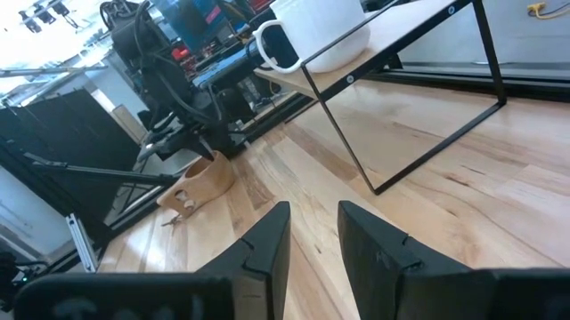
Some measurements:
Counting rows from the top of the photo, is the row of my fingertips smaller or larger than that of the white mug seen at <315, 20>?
larger
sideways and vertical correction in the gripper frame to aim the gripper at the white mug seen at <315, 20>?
right by 1.9 cm, up by 8.5 cm
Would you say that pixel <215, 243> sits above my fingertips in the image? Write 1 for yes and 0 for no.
0
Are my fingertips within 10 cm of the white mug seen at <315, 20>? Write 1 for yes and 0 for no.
0
